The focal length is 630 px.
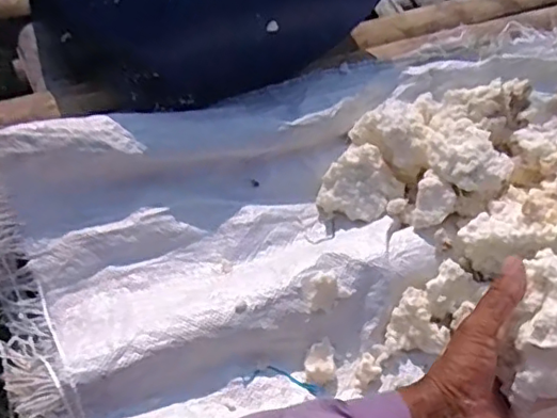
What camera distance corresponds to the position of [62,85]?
69.2cm

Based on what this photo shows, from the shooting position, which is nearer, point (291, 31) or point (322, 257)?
point (322, 257)

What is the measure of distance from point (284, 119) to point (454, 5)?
0.309 m

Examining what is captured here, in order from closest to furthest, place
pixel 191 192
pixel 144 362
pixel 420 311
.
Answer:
pixel 144 362, pixel 420 311, pixel 191 192

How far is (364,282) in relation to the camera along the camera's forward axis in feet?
1.827

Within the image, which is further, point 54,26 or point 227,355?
point 54,26

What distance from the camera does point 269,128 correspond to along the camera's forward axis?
2.056 ft

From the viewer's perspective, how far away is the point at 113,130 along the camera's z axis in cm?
58.7

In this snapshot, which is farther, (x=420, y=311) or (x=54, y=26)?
(x=54, y=26)

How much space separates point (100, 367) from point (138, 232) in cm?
13.9

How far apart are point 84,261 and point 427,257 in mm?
312

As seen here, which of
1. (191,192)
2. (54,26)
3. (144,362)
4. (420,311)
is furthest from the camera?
(54,26)

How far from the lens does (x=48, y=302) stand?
0.548m

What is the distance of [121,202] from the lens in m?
0.585

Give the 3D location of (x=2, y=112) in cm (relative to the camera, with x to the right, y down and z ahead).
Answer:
(-27.1, -9.2, 64.9)

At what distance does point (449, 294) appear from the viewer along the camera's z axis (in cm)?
55.5

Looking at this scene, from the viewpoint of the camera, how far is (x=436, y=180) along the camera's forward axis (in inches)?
23.24

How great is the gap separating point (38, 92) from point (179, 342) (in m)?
0.325

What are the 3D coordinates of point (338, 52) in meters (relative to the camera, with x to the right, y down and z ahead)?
(0.067, -0.167, 0.711)

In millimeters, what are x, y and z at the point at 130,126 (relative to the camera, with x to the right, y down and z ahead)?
(-134, -73, 596)

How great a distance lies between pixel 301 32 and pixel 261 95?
74mm

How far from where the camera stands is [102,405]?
1.591ft
